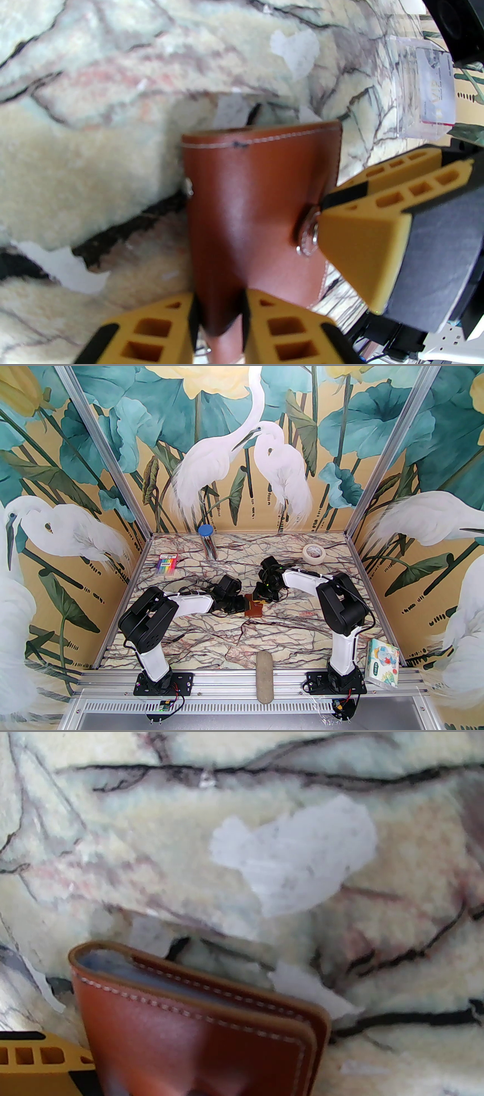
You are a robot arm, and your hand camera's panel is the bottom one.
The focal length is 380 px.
what's the side-to-side gap from the fingers to the holder at pixel x=201, y=1030
Give it in mm.
4 mm to the left
To aim straight at the holder at pixel x=201, y=1030, how far up or down in the gripper frame should the gripper travel, in mm?
21 mm up
